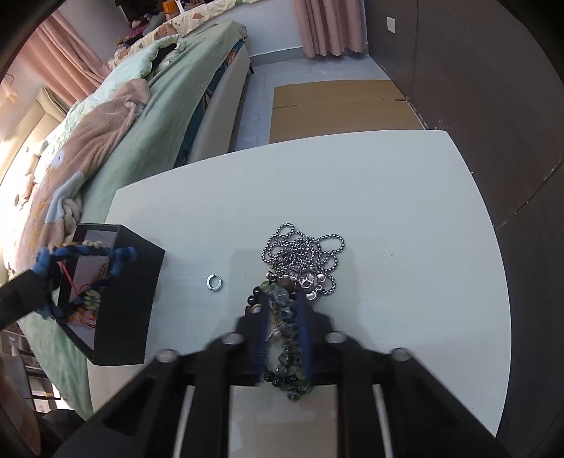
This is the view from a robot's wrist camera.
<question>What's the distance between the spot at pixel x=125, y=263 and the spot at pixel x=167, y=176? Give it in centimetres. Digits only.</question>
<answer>13.3</answer>
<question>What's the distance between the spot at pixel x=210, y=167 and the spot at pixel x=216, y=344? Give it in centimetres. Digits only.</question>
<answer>19.2</answer>
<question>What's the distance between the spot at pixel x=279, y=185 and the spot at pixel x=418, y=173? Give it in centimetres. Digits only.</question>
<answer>12.5</answer>
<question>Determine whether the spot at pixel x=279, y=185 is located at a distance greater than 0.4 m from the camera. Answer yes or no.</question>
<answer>No.</answer>
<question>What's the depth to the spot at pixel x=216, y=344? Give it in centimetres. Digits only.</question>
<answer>7.4</answer>
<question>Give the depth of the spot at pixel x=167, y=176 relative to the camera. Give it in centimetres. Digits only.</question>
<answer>23.0</answer>
